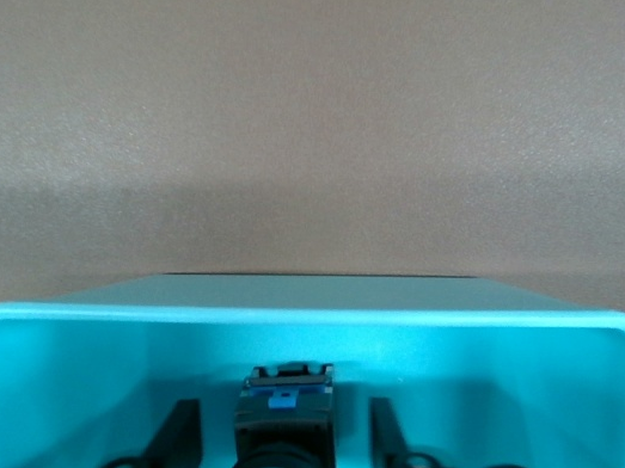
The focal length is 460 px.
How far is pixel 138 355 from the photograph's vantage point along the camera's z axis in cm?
16.0

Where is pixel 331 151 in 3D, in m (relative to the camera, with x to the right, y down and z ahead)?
(0.006, -0.028, 0.158)

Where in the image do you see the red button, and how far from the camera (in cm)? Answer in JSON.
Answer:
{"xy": [282, 455], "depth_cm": 10.8}

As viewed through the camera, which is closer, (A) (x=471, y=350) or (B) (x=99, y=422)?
(B) (x=99, y=422)

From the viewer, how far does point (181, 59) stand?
0.158 metres

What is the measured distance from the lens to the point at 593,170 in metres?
0.156

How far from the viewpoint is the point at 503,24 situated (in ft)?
0.500

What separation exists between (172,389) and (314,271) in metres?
0.067

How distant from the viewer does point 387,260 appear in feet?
0.528

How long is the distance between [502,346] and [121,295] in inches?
4.75

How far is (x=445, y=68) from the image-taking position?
0.155 meters

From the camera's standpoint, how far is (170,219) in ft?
0.533

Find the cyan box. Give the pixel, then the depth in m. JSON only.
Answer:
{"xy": [311, 319], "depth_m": 0.091}

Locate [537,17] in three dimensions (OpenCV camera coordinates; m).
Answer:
(0.073, -0.071, 0.152)

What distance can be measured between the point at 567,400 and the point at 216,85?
0.141 m

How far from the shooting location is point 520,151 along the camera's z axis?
0.156m

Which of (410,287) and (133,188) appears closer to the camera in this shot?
(410,287)

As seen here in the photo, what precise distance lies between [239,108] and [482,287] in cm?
9.8
